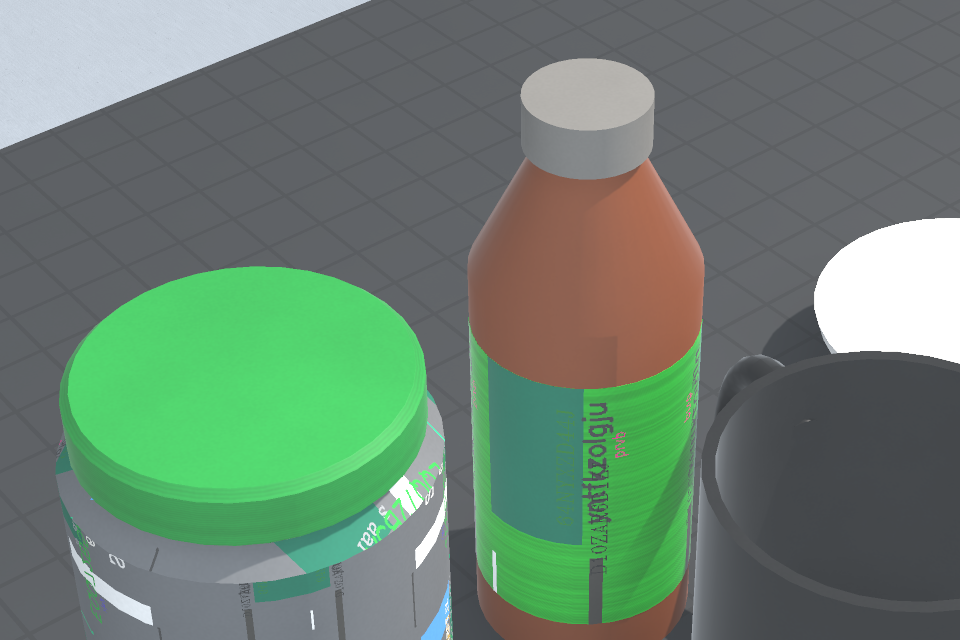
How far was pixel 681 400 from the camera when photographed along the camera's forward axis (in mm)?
532

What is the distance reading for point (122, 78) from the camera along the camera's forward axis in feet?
7.71

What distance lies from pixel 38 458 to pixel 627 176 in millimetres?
224

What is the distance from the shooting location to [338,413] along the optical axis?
1.423 ft

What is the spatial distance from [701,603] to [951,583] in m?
0.08

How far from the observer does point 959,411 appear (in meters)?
0.51

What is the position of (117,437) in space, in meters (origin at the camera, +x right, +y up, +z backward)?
(-0.070, -0.023, -0.430)

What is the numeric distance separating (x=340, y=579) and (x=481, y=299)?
0.344 ft

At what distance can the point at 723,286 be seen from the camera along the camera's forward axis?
69.6 cm

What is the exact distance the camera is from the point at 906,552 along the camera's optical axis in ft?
1.78

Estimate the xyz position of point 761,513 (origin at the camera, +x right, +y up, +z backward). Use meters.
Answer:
(0.067, -0.046, -0.526)

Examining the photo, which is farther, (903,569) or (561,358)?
(903,569)

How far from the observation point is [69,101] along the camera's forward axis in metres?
2.32

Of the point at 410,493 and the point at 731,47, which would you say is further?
the point at 731,47

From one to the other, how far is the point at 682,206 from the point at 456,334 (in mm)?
98

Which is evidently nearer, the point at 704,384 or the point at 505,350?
the point at 505,350

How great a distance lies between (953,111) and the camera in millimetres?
772
